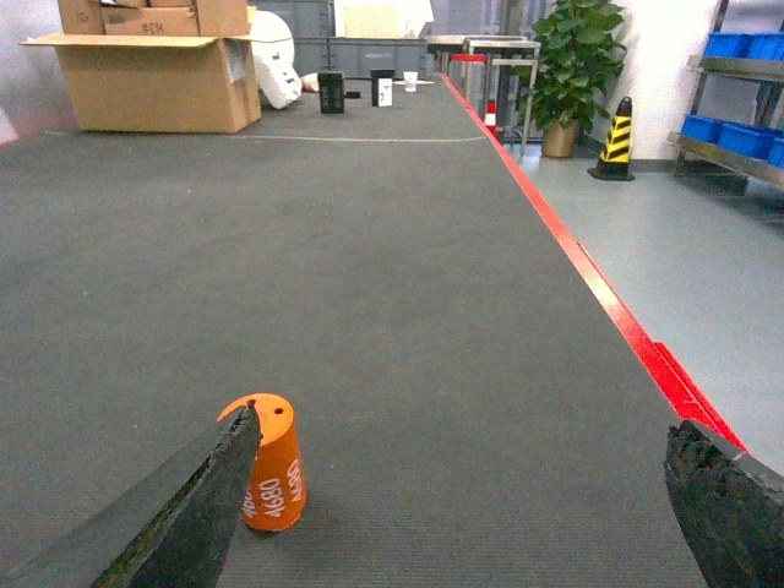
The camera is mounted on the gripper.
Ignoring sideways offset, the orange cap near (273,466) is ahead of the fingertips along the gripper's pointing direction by 0.121 m.
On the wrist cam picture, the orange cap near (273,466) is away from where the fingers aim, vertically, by 0.152 m down.
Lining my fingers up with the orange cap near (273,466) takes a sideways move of 0.084 m left.
